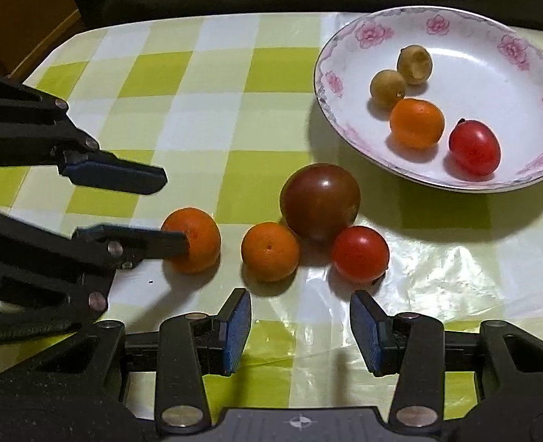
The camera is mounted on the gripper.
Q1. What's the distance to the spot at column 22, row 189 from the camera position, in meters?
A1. 0.271 m.

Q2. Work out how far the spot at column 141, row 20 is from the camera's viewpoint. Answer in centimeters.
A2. 39.2 cm.

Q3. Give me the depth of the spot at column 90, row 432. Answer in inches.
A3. 1.9 in.

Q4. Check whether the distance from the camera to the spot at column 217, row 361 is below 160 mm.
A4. Yes.

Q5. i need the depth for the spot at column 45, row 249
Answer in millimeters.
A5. 124 mm.

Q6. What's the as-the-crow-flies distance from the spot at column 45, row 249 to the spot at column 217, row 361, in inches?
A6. 2.9 in.

